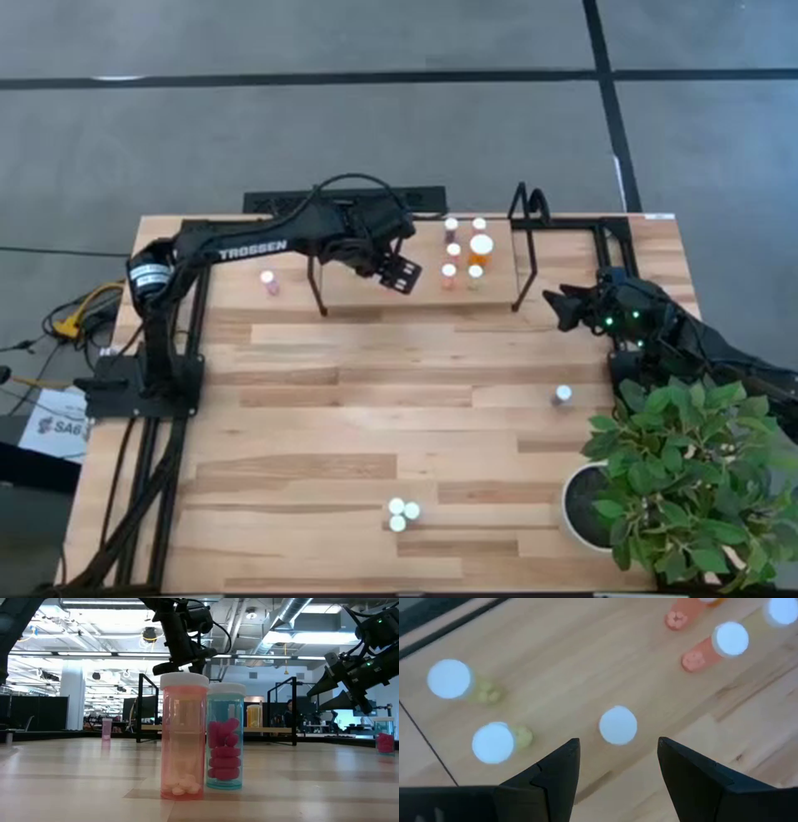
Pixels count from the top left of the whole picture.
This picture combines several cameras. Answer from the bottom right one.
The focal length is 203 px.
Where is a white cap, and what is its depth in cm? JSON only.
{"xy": [617, 725], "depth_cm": 13.6}
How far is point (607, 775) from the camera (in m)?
0.241
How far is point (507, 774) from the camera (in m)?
0.187
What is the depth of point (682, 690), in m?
0.209
